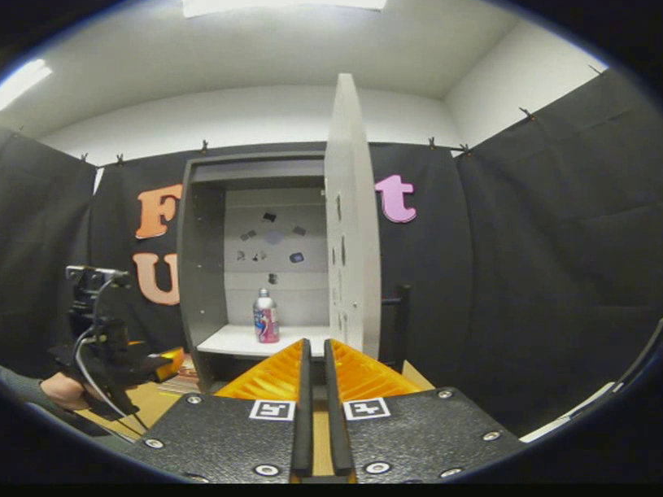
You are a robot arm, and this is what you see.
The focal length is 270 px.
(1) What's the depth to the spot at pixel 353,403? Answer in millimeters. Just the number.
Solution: 66
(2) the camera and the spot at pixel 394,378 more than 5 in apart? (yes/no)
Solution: no
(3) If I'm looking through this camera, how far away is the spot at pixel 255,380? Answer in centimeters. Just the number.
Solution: 8.4
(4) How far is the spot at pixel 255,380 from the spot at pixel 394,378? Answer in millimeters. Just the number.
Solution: 54
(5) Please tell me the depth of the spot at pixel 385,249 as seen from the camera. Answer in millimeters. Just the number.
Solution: 1009
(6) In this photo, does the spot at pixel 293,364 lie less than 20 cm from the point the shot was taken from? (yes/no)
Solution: yes
